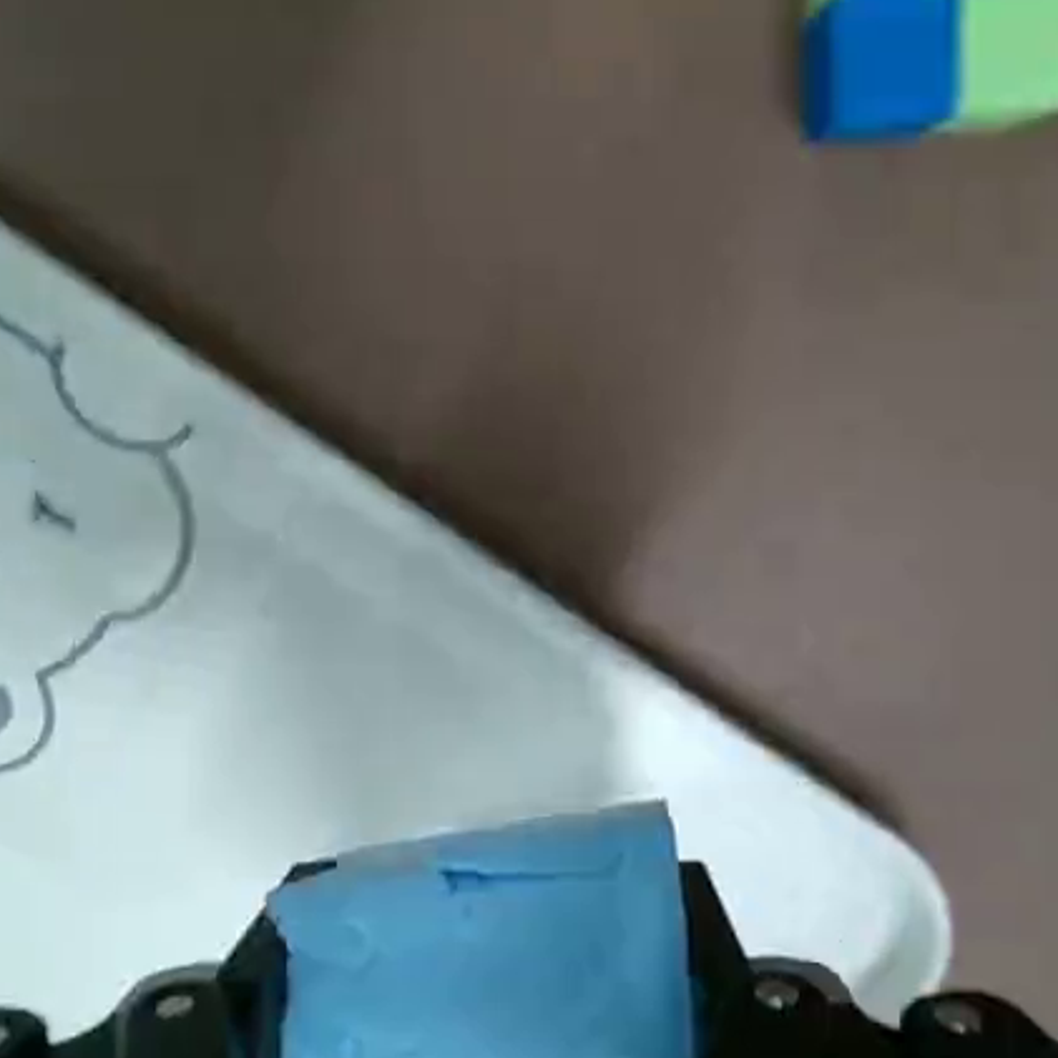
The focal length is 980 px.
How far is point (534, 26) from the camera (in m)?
0.165
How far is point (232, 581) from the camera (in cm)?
18.5
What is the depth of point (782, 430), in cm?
18.4
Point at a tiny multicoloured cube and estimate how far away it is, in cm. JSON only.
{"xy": [905, 54], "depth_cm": 15.0}
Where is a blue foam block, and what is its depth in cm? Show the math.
Location: (488, 1021)
Edges: (290, 1004), (689, 992)
Span in the image = √((689 − 290)² + (1004 − 992)²) = 399 px
Actual span ≈ 5.1 cm
Distance = focal length × actual span / span in the image = 980 × 5.1 / 399 = 12.5 cm
